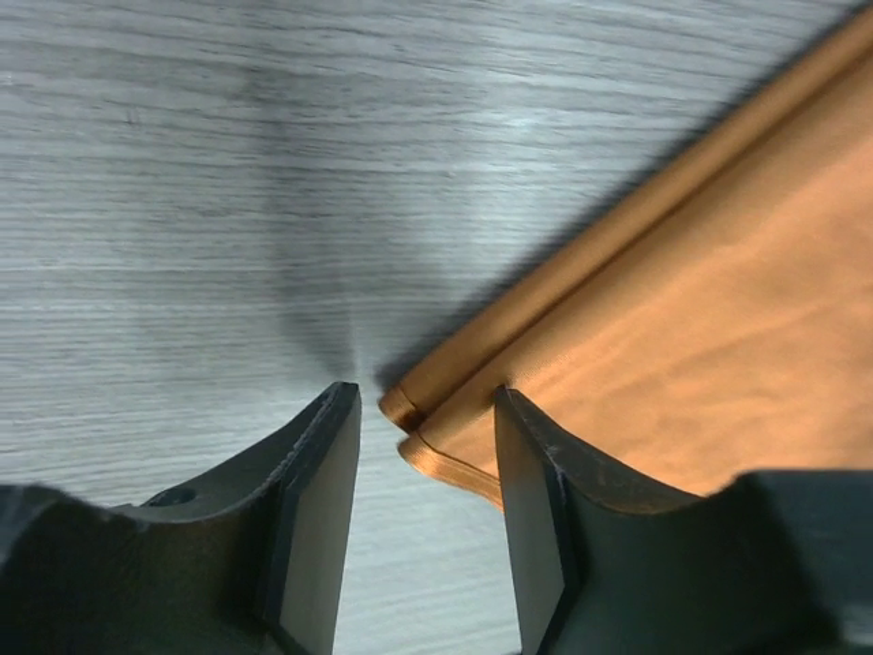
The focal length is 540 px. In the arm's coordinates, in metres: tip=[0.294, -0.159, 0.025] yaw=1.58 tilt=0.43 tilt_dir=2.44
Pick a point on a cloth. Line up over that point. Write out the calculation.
Cloth: at (692, 335)
Where the gripper would land: (418, 379)
Offset right in the picture ≈ 0.095 m
Offset up in the picture ≈ -0.002 m
Picture right, in the arm's axes = (cos(yaw), sin(yaw)) = (cos(1.58), sin(1.58)) = (-0.009, 1.000)
Picture up, in the arm's axes = (-sin(yaw), cos(yaw)) = (-1.000, -0.009)
Move = offset right * picture right + offset up * picture up = 0.095 * (-0.009, 1.000) + (-0.002) * (-1.000, -0.009) = (0.001, 0.095) m
New position = tip + move = (0.294, -0.159) + (0.001, 0.095) = (0.295, -0.064) m
Distance to move = sqrt(0.001^2 + 0.095^2) = 0.095 m
Lined up to begin with (within 0.02 m)? 0.095 >= 0.02, so no
